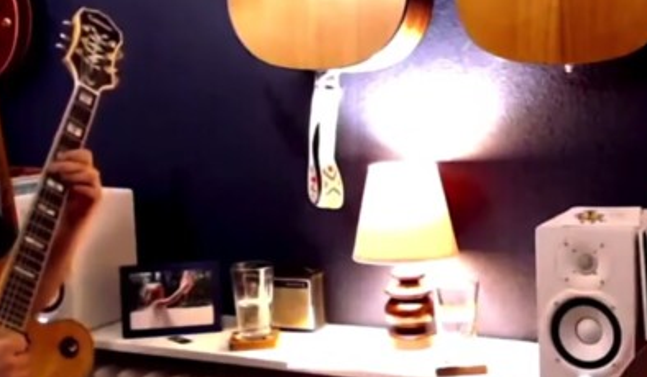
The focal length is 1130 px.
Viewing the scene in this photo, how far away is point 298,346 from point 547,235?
66 cm

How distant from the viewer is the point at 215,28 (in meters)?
2.41

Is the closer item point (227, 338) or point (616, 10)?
point (616, 10)

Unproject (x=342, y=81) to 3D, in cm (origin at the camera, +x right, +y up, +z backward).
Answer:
(4, 22, -227)

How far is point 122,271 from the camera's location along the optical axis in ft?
7.60

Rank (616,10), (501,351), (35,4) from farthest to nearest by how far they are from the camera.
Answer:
(35,4) > (501,351) > (616,10)

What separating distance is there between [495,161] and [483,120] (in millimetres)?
81

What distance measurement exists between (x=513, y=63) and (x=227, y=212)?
750mm

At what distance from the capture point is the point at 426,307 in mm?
2117

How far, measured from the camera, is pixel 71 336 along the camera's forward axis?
1.76 m

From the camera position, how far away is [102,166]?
2608 mm

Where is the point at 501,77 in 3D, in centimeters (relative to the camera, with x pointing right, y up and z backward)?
(33, 21, -207)

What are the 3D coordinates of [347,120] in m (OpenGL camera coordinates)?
(0.05, 0.14, -2.29)

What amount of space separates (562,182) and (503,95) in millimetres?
197

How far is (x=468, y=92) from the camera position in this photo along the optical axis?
212 centimetres

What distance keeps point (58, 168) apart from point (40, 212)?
0.07 meters

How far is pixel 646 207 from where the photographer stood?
1.93m

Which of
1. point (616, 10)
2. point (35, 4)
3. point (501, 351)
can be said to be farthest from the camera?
point (35, 4)

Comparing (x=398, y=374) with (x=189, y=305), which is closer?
(x=398, y=374)

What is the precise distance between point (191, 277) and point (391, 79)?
0.57 m

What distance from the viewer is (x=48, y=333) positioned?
175cm

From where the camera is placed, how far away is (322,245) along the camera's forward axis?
236 cm
